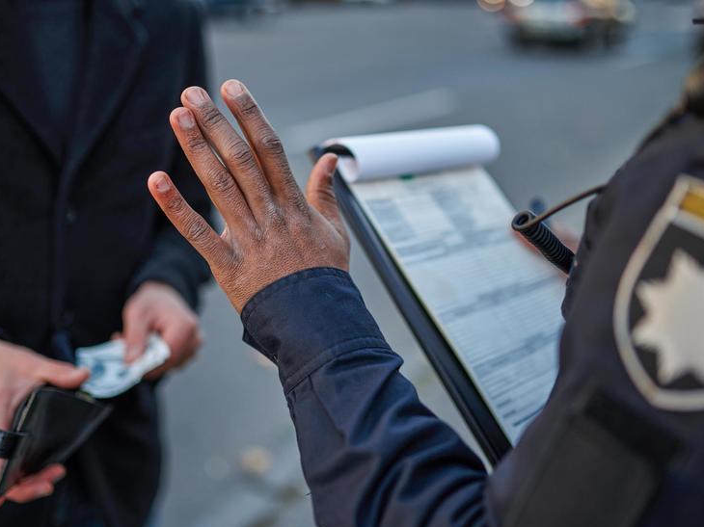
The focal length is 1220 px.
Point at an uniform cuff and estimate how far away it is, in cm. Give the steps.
Location: (308, 322)
Edges: (244, 333), (367, 310)
Span in pixels = sqrt((367 - 244)**2 + (333 - 310)**2) = 125 px
Physical span ~ 8.4 cm
Depth = focal length * physical span / span in pixels = 1220 * 8.4 / 125 = 82.0 cm
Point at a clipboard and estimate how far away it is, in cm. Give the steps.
Location: (419, 322)
Edges: (315, 148), (500, 458)
Span in pixels = sqrt((500 - 315)**2 + (458 - 148)**2) = 361 px
Physical span ~ 27.2 cm
Depth = focal length * physical span / span in pixels = 1220 * 27.2 / 361 = 91.9 cm
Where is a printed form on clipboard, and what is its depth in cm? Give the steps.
Location: (457, 267)
Edges: (388, 134), (532, 417)
Span in pixels = sqrt((532 - 388)**2 + (417 - 134)**2) = 318 px
Physical span ~ 25.8 cm
Depth = focal length * physical span / span in pixels = 1220 * 25.8 / 318 = 99.0 cm
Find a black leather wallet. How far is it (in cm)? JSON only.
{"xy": [42, 433], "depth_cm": 105.0}
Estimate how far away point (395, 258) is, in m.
0.936
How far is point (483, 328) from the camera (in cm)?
96.3
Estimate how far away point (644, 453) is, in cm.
67.9
